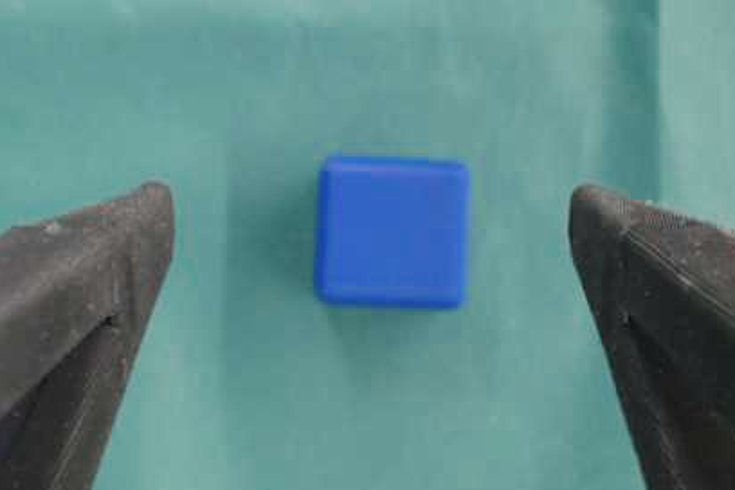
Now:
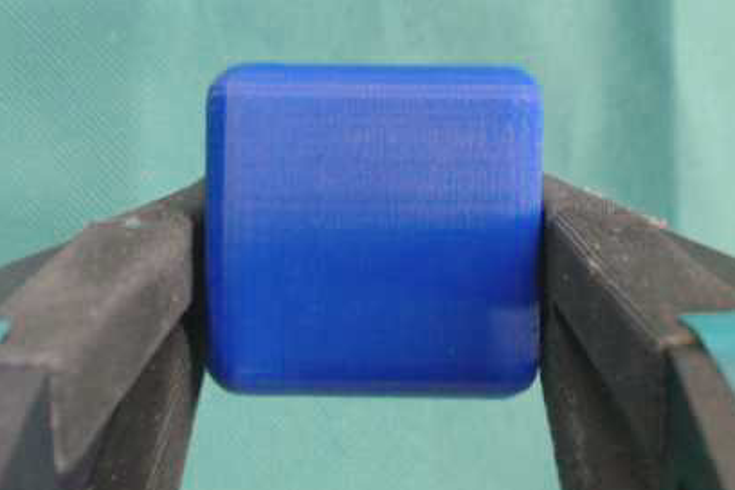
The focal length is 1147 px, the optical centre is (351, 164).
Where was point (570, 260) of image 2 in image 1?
on the gripper
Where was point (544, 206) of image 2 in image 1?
moved
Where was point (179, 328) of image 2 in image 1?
on the gripper
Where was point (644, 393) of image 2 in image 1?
on the gripper
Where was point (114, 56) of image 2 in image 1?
[239, 73]
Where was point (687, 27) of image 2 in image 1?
[670, 66]
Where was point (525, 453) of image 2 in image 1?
[538, 381]
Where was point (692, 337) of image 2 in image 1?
on the gripper
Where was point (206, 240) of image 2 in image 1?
on the gripper
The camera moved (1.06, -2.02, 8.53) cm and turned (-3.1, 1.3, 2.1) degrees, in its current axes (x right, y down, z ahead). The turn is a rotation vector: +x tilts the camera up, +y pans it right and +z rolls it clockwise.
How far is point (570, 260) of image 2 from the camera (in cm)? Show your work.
Same point in image 1: it moves with the camera, so can't triangulate
Depth by eye: about 12.1 cm
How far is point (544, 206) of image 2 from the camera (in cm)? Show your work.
Same point in image 1: it moved, so can't triangulate
Depth by eye: about 13.8 cm
